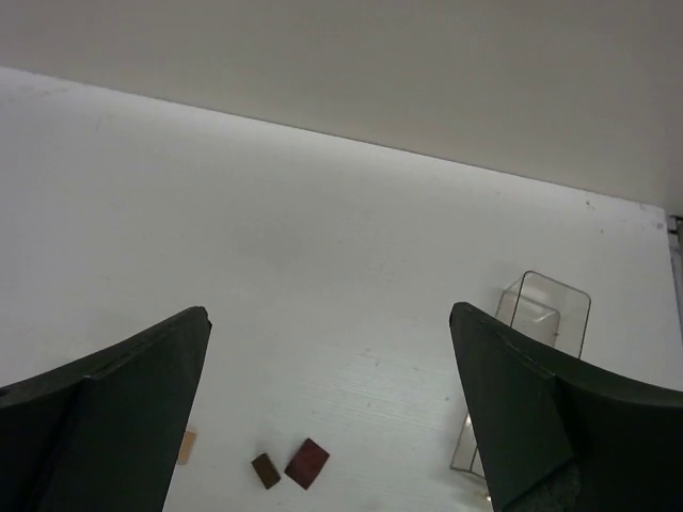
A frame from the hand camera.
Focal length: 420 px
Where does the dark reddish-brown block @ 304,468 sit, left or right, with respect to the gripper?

Left

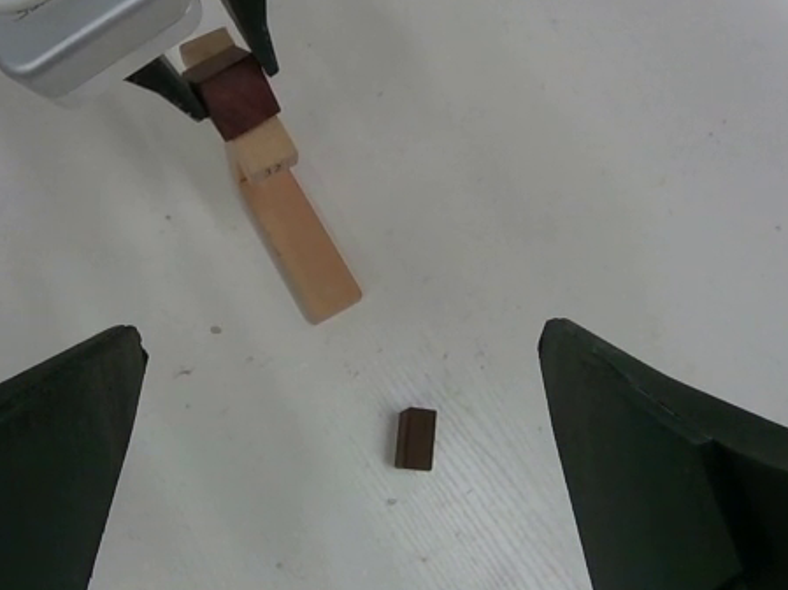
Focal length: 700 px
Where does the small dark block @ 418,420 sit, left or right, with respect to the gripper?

Right

